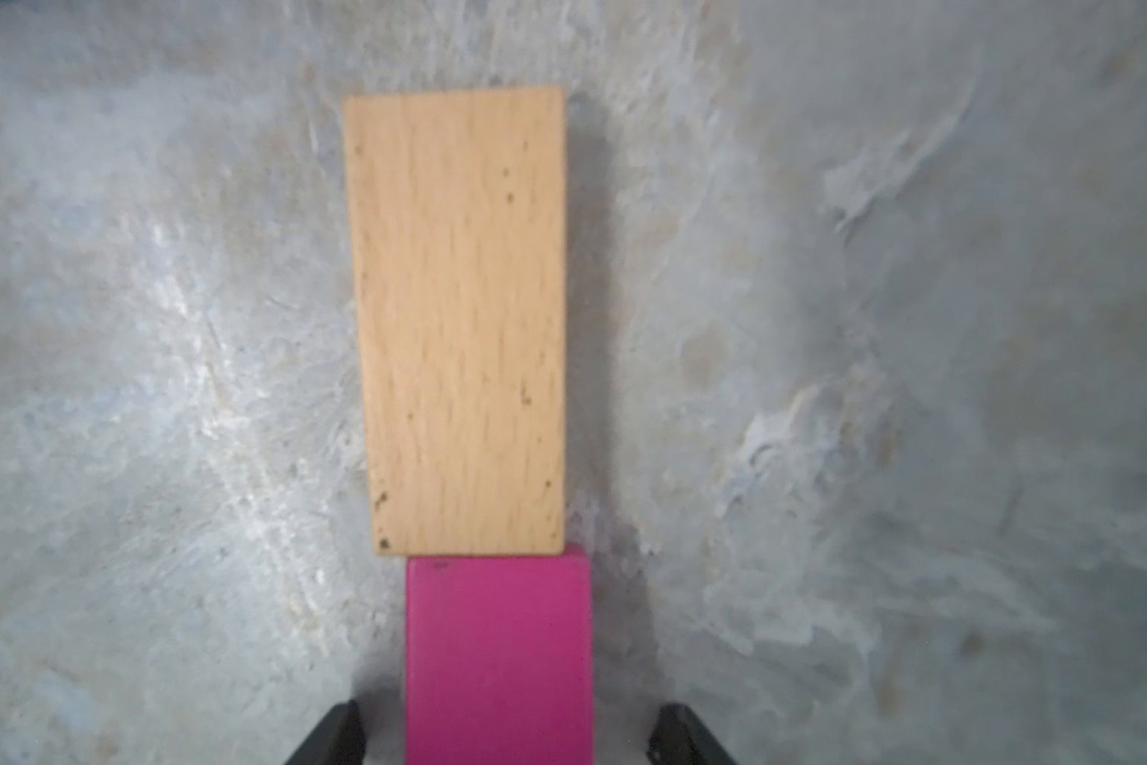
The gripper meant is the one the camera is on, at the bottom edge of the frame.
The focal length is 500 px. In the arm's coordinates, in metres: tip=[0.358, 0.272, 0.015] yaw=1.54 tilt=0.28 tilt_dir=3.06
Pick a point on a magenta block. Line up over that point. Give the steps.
Magenta block: at (498, 714)
Where the gripper would land: (520, 734)
Gap right in the image ≈ -0.004 m
Gap up in the image ≈ 0.015 m
Image right, in the arm's axes = (cos(yaw), sin(yaw)) = (cos(1.54), sin(1.54)) = (0.031, 1.000)
Image up, in the arm's axes = (-sin(yaw), cos(yaw)) = (-1.000, 0.031)
Move = gap right × image right + gap up × image up = -0.004 × (0.031, 1.000) + 0.015 × (-1.000, 0.031) = (-0.015, -0.004) m
Goal = tip + move = (0.358, 0.272) + (-0.015, -0.004) = (0.343, 0.268) m
Length of the move = √((-0.015)² + (-0.004)²) = 0.016 m
Lined up already (within 0.02 m)? 0.016 < 0.02, so yes
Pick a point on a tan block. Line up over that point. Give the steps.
Tan block: at (459, 317)
Where the gripper would land: (520, 734)
Gap right in the image ≈ -0.010 m
Gap up in the image ≈ 0.072 m
Image right, in the arm's axes = (cos(yaw), sin(yaw)) = (cos(1.54), sin(1.54)) = (0.031, 1.000)
Image up, in the arm's axes = (-sin(yaw), cos(yaw)) = (-1.000, 0.031)
Move = gap right × image right + gap up × image up = -0.010 × (0.031, 1.000) + 0.072 × (-1.000, 0.031) = (-0.072, -0.008) m
Goal = tip + move = (0.358, 0.272) + (-0.072, -0.008) = (0.286, 0.264) m
Length of the move = √((-0.072)² + (-0.008)²) = 0.072 m
Lined up already (within 0.02 m)? 0.072 ≥ 0.02, so no
